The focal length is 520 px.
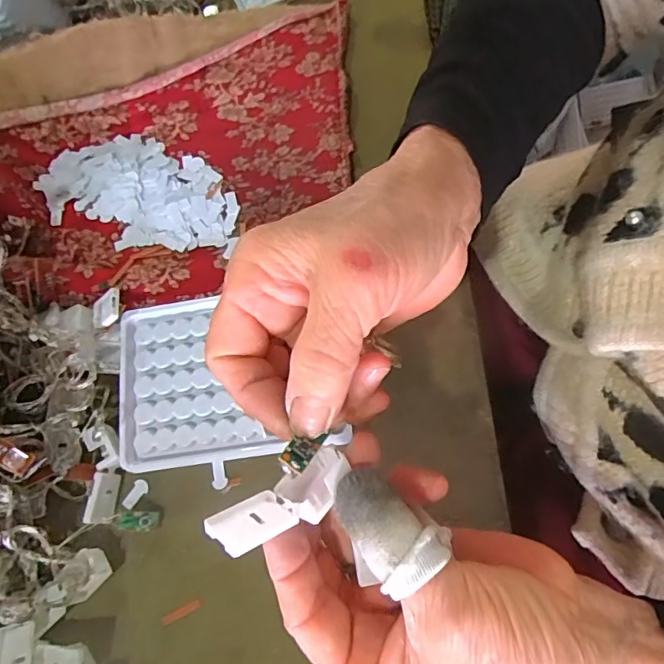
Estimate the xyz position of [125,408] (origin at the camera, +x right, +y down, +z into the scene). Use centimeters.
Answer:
(-11.8, 4.4, 29.4)

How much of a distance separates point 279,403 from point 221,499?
129mm

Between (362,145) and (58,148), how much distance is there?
210mm

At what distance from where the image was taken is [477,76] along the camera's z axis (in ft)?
0.721

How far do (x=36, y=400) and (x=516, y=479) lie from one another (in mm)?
309

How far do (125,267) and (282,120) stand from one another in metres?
0.147

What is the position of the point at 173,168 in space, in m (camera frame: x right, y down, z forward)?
(-0.106, -0.109, 0.346)

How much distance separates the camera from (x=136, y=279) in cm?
31.8

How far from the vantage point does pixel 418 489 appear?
0.203 m

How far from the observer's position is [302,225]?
0.604ft

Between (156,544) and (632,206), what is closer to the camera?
(632,206)

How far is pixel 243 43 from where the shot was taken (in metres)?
0.364

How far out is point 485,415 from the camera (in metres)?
0.288

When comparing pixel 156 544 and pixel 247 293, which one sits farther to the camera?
pixel 156 544

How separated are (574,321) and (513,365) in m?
0.097

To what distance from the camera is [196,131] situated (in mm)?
357

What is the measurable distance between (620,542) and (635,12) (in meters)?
0.304

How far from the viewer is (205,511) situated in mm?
287

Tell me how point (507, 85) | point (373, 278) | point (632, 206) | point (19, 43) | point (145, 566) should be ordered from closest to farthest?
1. point (373, 278)
2. point (507, 85)
3. point (632, 206)
4. point (145, 566)
5. point (19, 43)

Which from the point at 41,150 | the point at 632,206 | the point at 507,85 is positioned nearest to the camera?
the point at 507,85

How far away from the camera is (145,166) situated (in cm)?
34.6

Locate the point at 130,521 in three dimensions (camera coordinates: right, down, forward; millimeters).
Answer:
(-109, 102, 279)

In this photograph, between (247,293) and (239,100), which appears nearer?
(247,293)
